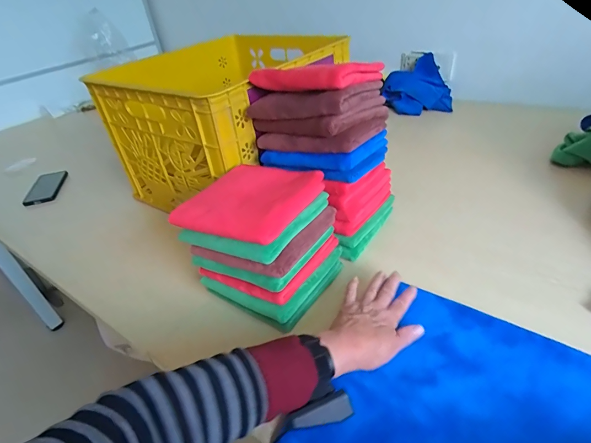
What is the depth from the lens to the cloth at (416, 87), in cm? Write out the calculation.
Edge pixels: (380, 90), (451, 90)
Physical span parallel to the image plane ≈ 23.7 cm
Apparent span = 451 - 380 = 71 px
Focal length ≈ 350 px
Distance = focal length · physical span / apparent span = 350 · 23.7 / 71 = 116.8 cm
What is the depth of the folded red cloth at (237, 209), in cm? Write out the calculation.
Edge pixels: (168, 220), (323, 174)
Physical span parallel to the image plane ≈ 22.8 cm
Apparent span = √((323 - 168)² + (220 - 174)²) = 162 px
Distance = focal length · physical span / apparent span = 350 · 22.8 / 162 = 49.3 cm
